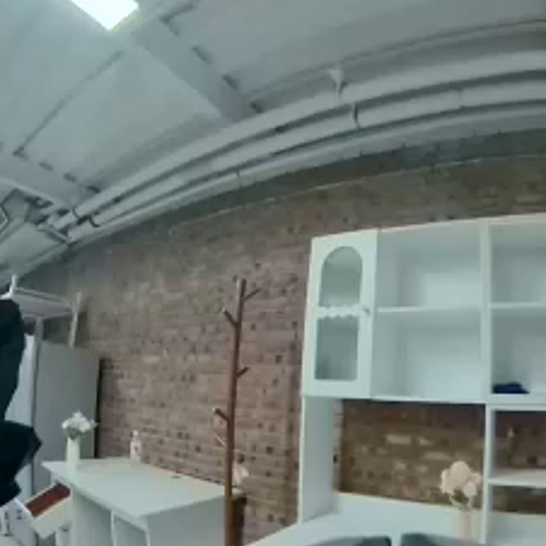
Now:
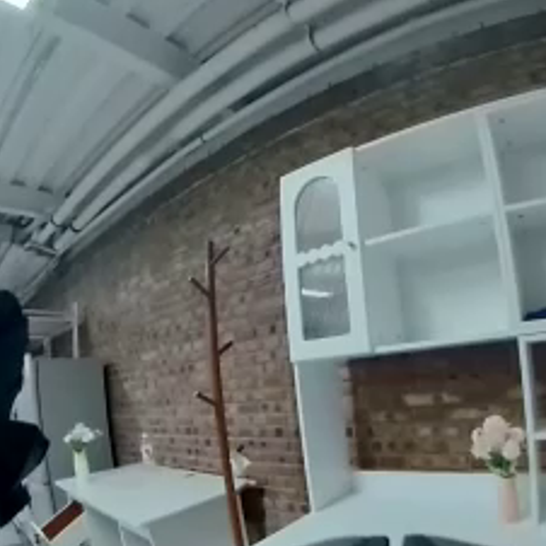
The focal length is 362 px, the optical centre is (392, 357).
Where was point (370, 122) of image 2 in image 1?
[391, 197]
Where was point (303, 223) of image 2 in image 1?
[327, 281]
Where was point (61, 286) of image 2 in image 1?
[64, 271]
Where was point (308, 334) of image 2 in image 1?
[318, 375]
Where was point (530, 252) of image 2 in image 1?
[504, 336]
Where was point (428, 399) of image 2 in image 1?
[407, 440]
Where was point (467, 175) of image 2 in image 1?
[465, 264]
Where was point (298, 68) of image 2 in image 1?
[338, 136]
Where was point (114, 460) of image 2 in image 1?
[95, 449]
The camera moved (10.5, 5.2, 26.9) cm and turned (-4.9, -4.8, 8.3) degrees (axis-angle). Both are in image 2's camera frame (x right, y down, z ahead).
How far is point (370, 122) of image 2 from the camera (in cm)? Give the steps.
Same point in image 1: (391, 197)
Lens distortion: too large to triangulate
Depth by eye ≈ 138.7 cm
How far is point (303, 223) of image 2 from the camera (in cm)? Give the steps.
Same point in image 1: (327, 281)
Lens distortion: too large to triangulate
Depth by eye ≈ 112.8 cm
